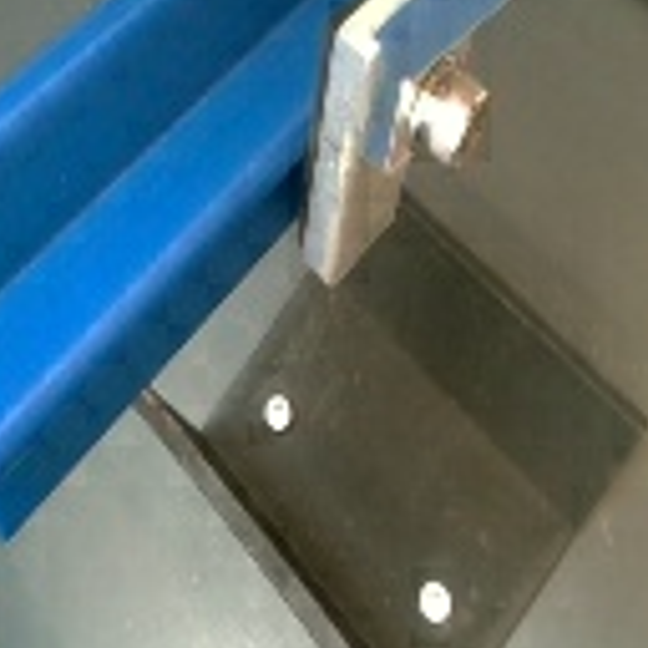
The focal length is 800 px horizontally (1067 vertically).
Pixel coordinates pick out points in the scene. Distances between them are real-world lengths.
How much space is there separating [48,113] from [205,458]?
0.15 meters

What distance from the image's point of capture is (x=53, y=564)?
31.9 centimetres

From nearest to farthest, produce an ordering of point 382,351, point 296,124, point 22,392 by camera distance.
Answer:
point 22,392
point 296,124
point 382,351

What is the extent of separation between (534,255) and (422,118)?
213 mm

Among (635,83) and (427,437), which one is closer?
(427,437)

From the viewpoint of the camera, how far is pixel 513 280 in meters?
0.32

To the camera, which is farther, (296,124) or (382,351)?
(382,351)

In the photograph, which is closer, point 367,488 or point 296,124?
point 296,124

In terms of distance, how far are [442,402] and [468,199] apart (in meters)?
0.06

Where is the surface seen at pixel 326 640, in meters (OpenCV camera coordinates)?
(0.000, 0.070, 0.240)

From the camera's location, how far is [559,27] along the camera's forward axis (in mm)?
337

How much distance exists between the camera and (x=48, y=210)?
11.6 cm

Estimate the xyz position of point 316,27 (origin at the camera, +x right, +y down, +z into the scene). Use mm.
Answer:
(-2, -42, 149)

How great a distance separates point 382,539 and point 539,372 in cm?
7.1

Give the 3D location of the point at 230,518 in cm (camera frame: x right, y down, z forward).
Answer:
(-3.0, 4.7, 25.3)

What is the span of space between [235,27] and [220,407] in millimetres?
186

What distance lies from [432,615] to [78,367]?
0.20m

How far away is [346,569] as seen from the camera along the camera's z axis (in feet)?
0.97

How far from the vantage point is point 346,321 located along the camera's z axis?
0.32m

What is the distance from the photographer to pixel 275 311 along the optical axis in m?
0.33

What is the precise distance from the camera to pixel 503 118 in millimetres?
331

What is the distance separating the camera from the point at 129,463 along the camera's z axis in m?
0.32

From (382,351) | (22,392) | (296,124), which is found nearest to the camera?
(22,392)
